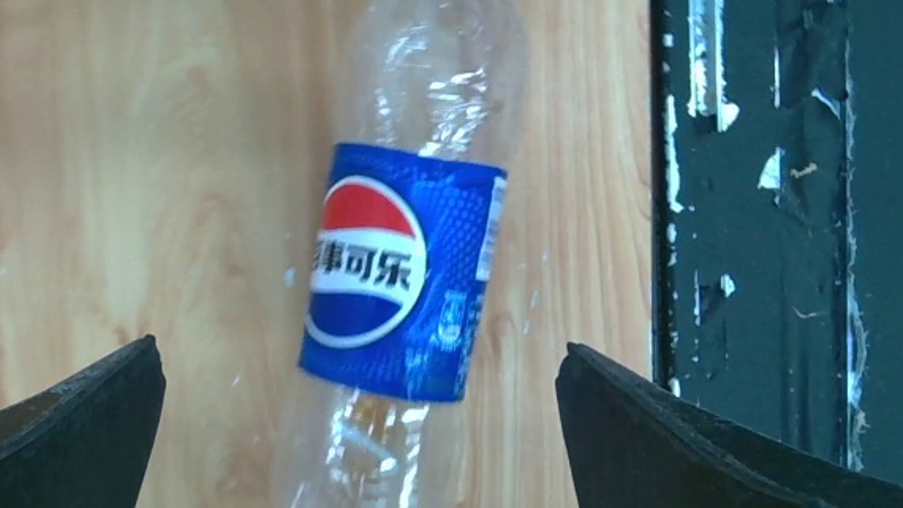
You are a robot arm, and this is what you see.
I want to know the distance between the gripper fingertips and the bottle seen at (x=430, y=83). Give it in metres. Around 0.10 m, I'd say.
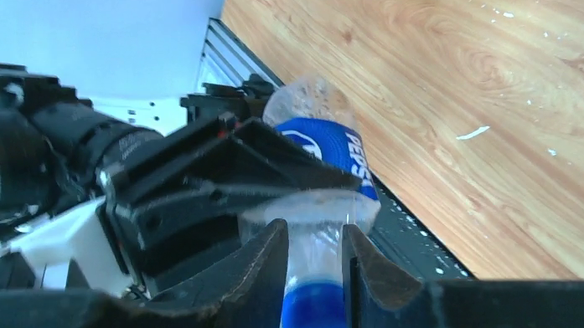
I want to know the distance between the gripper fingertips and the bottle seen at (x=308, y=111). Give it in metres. Around 0.13 m, I'd say.
